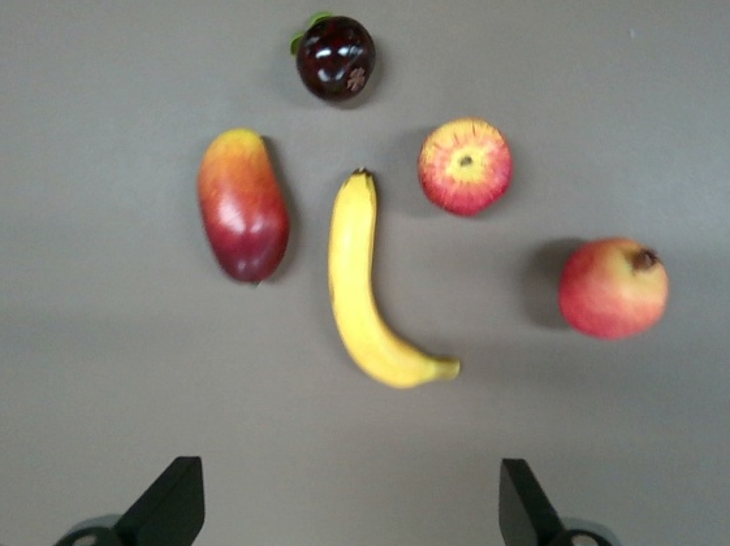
Vertical direction in the photo, the apple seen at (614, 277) to the banana: down.
The side of the image the banana must move toward to reach the apple is the right.
To place the glossy dark purple fruit seen at (333, 52) at the apple, the robot would have to move it horizontally to the right in the image.
The answer for where the apple is vertically in the image relative to the glossy dark purple fruit seen at (333, 52) is down.
